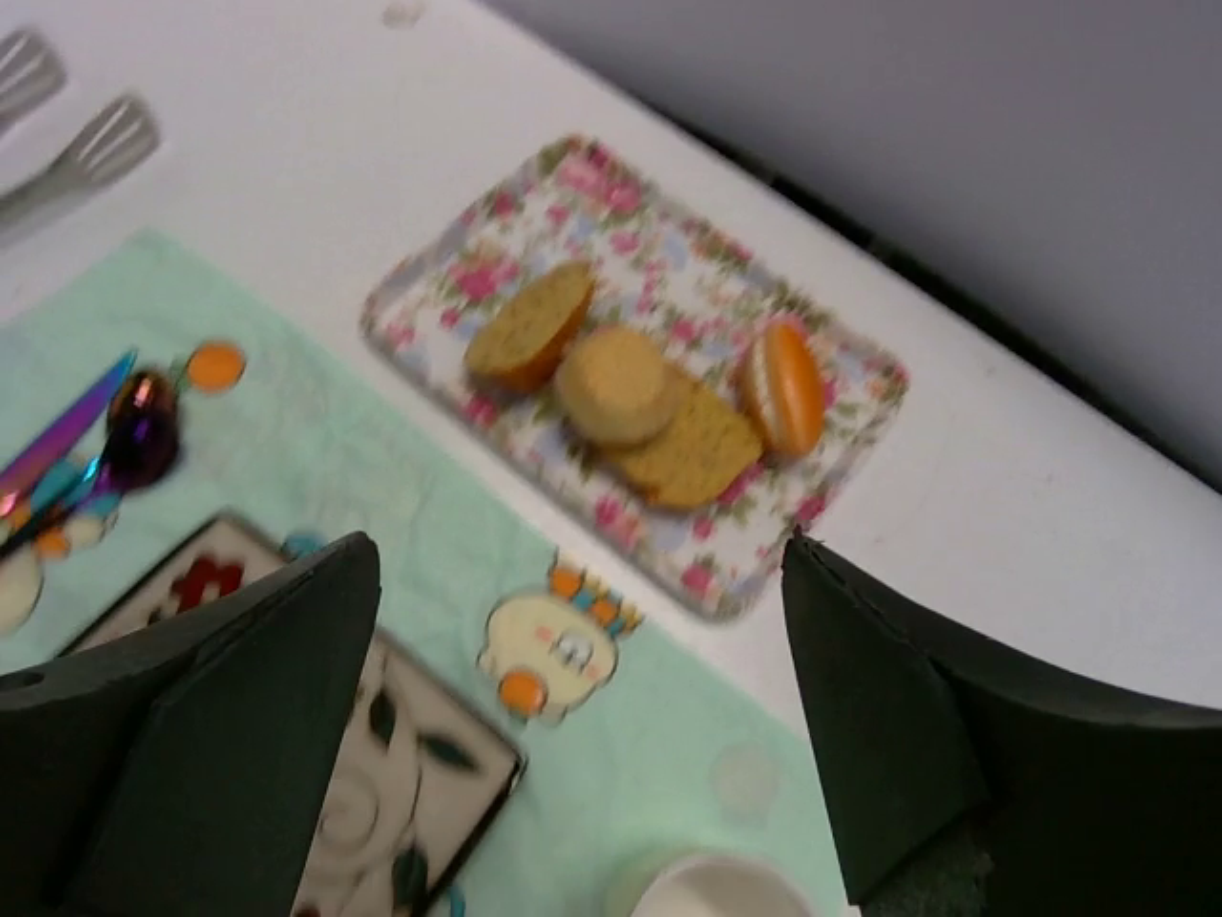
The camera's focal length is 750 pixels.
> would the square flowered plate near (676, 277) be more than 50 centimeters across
Nope.
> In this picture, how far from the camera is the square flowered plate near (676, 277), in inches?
It's 19.7 inches away.
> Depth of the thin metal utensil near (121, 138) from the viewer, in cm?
Approximately 49.7 centimeters.
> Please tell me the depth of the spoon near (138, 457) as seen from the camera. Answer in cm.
39.6 centimeters, roughly.
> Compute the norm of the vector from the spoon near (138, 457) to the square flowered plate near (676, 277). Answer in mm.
Close to 337 millimeters.
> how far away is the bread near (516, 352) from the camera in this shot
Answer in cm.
Somewhere near 42.1 centimeters.
